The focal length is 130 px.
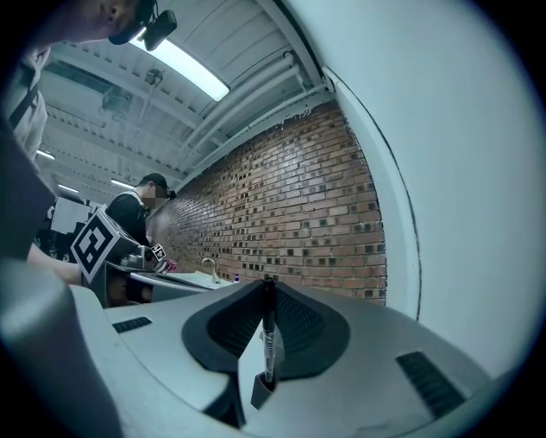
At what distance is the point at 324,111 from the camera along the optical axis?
3.087ft

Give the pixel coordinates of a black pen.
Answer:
(266, 335)

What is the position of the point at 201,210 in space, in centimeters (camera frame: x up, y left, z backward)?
(11.9, 100.3, -169.4)

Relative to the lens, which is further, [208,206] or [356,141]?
[208,206]

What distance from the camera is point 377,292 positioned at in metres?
0.522

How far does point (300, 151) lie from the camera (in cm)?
99.2

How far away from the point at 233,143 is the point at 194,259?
1.626m

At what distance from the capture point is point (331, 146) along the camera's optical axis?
2.783 feet

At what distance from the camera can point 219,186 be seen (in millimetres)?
1558

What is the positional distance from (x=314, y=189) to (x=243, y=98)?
4.430 ft

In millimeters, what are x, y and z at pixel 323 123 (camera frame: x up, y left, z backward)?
(820, -435, -922)

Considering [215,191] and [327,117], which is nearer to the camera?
[327,117]

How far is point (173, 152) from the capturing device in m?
2.005

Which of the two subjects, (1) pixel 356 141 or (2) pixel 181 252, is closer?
(1) pixel 356 141

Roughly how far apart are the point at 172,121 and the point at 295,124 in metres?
1.835

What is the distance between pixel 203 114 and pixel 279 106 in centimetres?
112.9

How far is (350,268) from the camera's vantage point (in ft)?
2.083

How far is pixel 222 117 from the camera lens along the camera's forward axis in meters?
1.250
